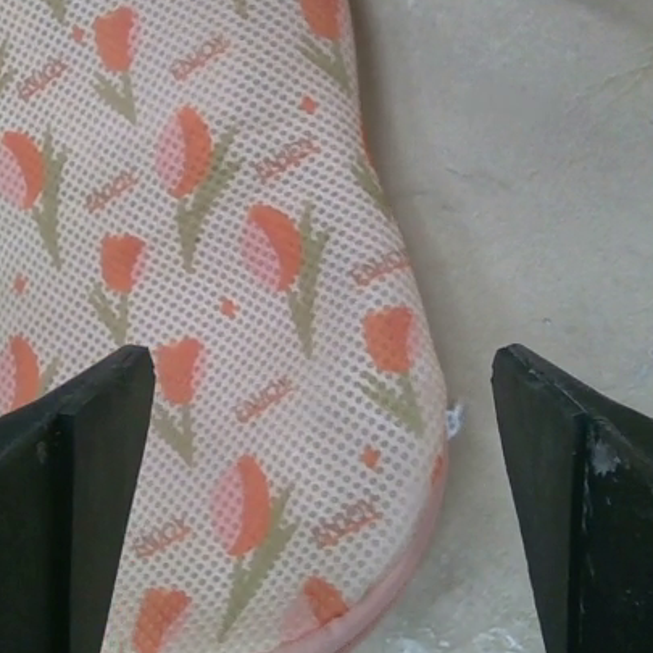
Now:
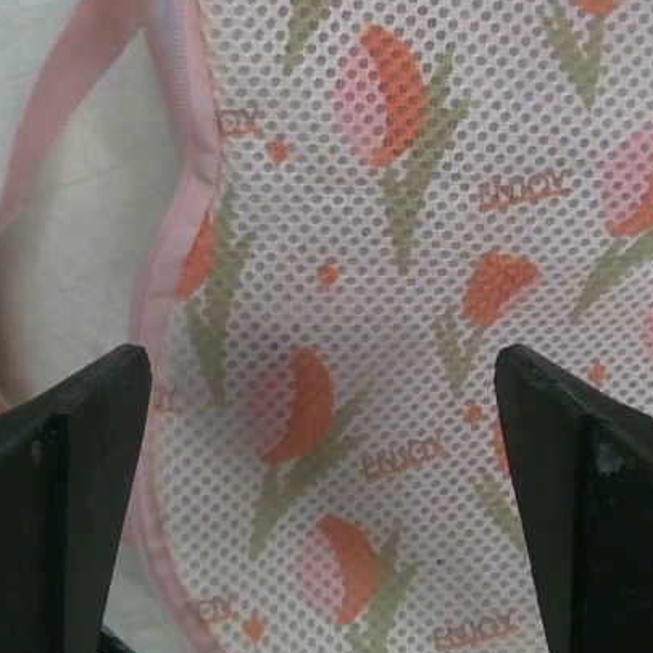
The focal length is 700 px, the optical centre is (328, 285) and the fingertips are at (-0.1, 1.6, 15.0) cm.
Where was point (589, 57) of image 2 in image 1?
[125, 95]
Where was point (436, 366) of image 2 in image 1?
[101, 329]
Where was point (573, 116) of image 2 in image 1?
[126, 133]
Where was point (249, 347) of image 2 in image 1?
out of view
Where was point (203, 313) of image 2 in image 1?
out of view
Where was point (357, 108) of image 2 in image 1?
[7, 179]
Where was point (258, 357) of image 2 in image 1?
out of view
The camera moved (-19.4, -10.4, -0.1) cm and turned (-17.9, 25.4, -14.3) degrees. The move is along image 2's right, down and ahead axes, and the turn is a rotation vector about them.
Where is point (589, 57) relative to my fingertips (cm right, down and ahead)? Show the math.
In image 1: (125, 95)
Lens distortion: small
With the camera's turn undone = (125, 95) rotated by (17.9, -25.4, 14.3) degrees = (-257, -401)
Disparity in x = -257 - 589 = -846 px
Pixels from centre = -257 - 328 = -585 px
Depth = (focal length * move right - pixels from centre * move ahead) / disparity = (700 * (-19.4) - (-585) * (-0.1)) / (-846) = (-13580 - 58.5) / (-846) = -13638.5 / (-846) = 16.1 cm
Right of the camera = (x - centre x) * depth / focal length = (589 - 328) * 16.1 / 700 = 6.0 cm
Down from the camera = (y - centre y) * depth / focal length = (57 - 285) * 16.1 / 700 = -5.2 cm
From the fingertips = (right, down, depth) - fingertips = (6.0, -5.2, 16.1) - (-0.1, 1.6, 15.0) = (6.1, -6.8, 1.1) cm
Between the fingers? no
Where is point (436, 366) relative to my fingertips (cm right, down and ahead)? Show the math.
In image 1: (101, 329)
Lens distortion: small
With the camera's turn undone = (101, 329) rotated by (17.9, -25.4, 14.3) degrees = (-331, -48)
Disparity in x = -331 - 436 = -767 px
Pixels from centre = -331 - 328 = -659 px
Depth = (focal length * move right - pixels from centre * move ahead) / disparity = (700 * (-19.4) - (-659) * (-0.1)) / (-767) = (-13580 - 65.9) / (-767) = -13645.9 / (-767) = 17.8 cm
Right of the camera = (x - centre x) * depth / focal length = (436 - 328) * 17.8 / 700 = 2.7 cm
Down from the camera = (y - centre y) * depth / focal length = (366 - 285) * 17.8 / 700 = 2.1 cm
From the fingertips = (right, down, depth) - fingertips = (2.7, 2.1, 17.8) - (-0.1, 1.6, 15.0) = (2.8, 0.5, 2.8) cm
Between the fingers? no
